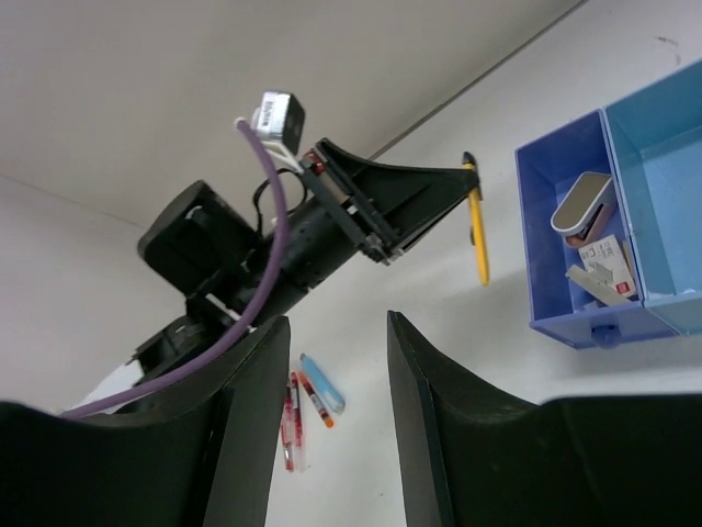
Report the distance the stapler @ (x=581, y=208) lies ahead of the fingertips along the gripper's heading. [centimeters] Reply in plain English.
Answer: Depth-wise, along the approach, the stapler @ (x=581, y=208) lies in front of the fingers by 17.8 centimeters.
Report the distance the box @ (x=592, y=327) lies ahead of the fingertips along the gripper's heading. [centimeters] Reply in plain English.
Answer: Depth-wise, along the approach, the box @ (x=592, y=327) lies in front of the fingers by 8.0 centimeters.
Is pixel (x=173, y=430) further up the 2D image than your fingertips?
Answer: No.
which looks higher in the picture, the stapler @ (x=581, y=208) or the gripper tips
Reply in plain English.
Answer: The stapler @ (x=581, y=208) is higher in the picture.
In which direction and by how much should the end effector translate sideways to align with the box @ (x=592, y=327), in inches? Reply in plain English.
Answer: Laterally, the box @ (x=592, y=327) lies away from the gripper tips by 6.9 inches to the right.
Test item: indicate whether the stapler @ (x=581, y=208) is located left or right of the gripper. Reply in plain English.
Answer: To reach the stapler @ (x=581, y=208), the hand has to go right.
